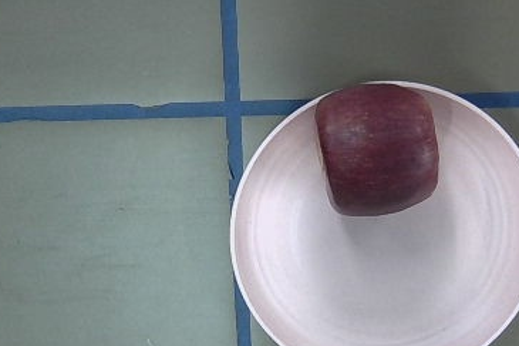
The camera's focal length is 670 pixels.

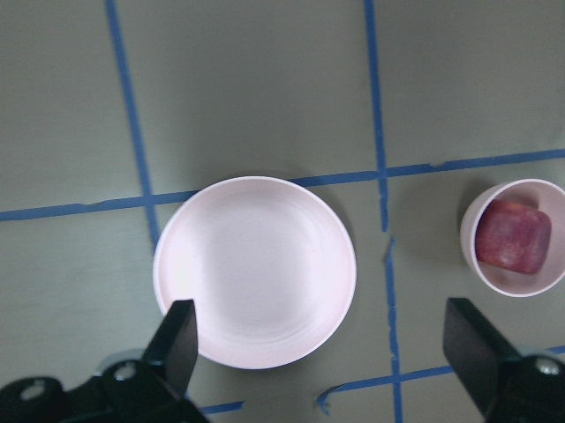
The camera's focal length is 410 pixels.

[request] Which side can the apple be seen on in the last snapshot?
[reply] Right
